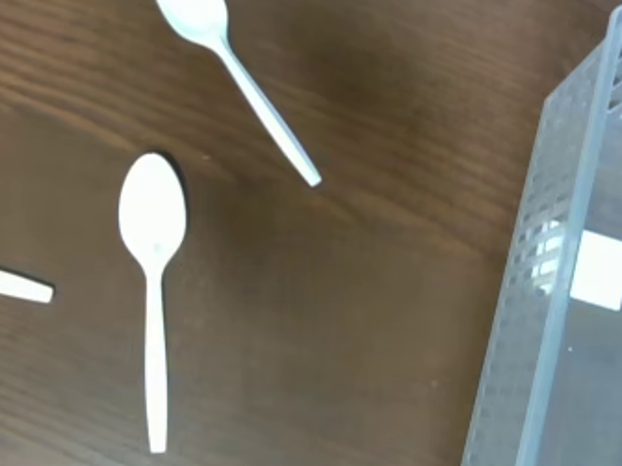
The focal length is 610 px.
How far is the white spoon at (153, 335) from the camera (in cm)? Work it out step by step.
Physical span: about 17.1 cm
Endpoints: (153, 155), (153, 452)
Span in the image = 452 - 155 = 297 px
Depth = focal length * physical span / span in the image = 610 * 17.1 / 297 = 35.1 cm
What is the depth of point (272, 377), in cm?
35.2
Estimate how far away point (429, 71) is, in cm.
39.0
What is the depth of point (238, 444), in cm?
34.4
